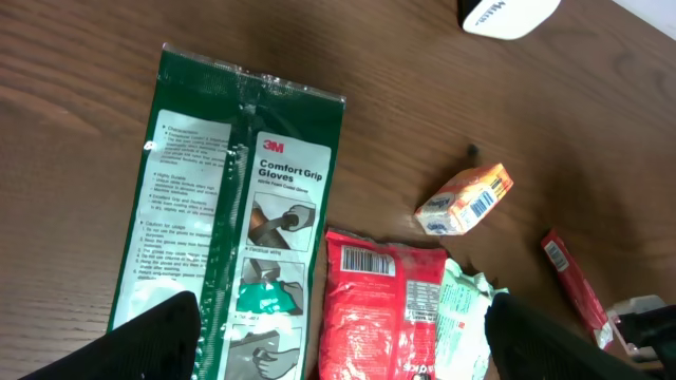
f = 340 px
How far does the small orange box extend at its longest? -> About 3 inches, I think.
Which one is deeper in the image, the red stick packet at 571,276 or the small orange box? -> The farther one is the red stick packet.
